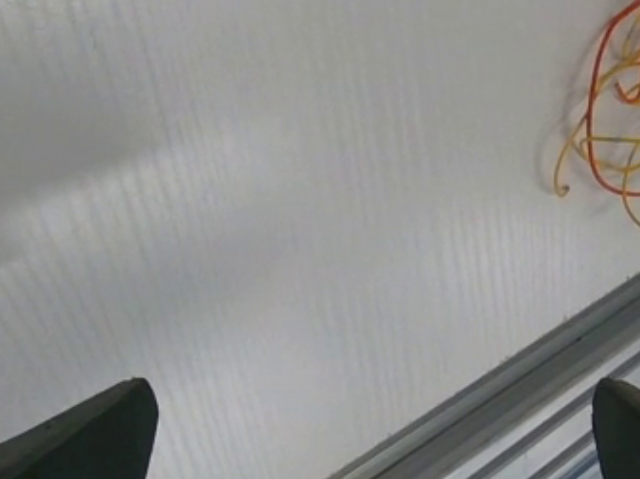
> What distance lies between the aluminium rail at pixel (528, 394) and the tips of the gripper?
203mm
